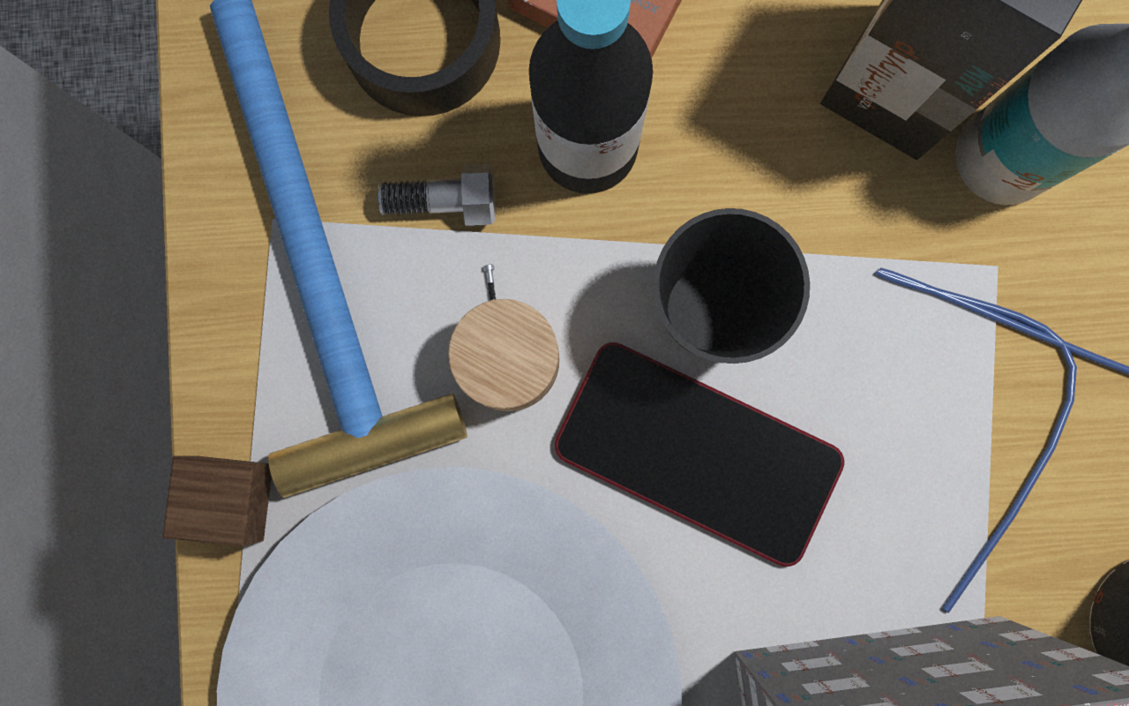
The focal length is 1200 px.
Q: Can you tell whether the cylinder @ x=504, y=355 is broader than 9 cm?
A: no
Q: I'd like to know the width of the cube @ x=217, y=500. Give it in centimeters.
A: ~5.5 cm
